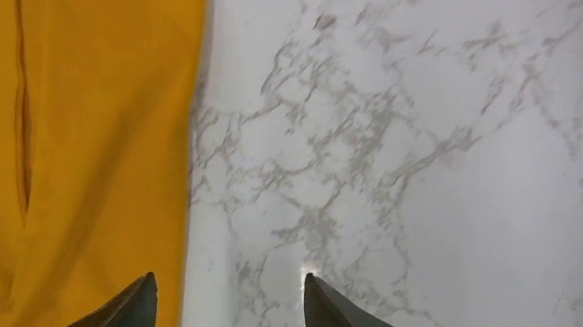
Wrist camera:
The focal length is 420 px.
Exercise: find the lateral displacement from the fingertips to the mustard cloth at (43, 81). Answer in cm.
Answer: left 10.0 centimeters
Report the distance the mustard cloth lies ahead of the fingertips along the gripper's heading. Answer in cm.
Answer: roughly 12.6 centimeters
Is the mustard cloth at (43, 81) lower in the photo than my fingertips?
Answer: no
